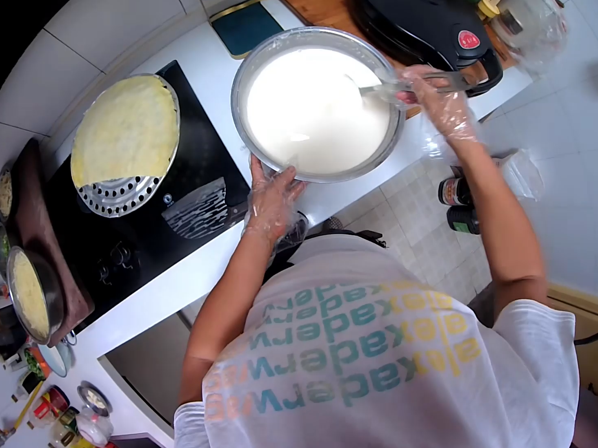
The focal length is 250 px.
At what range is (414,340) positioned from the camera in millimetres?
160

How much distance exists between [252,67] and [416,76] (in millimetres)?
268

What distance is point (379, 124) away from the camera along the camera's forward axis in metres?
0.42

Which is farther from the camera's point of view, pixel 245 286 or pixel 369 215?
pixel 369 215

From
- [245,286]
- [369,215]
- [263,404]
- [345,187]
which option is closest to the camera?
[263,404]

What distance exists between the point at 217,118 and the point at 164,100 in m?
0.13

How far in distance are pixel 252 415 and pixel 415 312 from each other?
15.2 centimetres

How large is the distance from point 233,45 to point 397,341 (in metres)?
0.63

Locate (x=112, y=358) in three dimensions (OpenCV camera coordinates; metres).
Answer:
(-0.603, 0.439, 0.555)

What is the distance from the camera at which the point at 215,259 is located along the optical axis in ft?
1.58

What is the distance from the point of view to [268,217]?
1.100ft

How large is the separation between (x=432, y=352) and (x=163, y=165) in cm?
44.7

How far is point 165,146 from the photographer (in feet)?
1.23

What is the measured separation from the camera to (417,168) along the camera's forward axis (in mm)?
1302

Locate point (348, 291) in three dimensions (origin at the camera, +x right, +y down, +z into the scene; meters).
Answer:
(0.047, 0.064, 0.229)

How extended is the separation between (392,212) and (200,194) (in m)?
1.07

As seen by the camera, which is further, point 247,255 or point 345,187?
point 345,187

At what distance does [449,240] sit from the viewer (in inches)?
55.46

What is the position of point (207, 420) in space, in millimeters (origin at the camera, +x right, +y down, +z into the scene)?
(-75, 162, 149)

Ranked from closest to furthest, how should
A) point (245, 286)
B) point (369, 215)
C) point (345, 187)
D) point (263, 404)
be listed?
point (263, 404) → point (245, 286) → point (345, 187) → point (369, 215)

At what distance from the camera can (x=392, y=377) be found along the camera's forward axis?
0.483 feet

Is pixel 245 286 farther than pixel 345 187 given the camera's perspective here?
No

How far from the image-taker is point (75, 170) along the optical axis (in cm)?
37.5
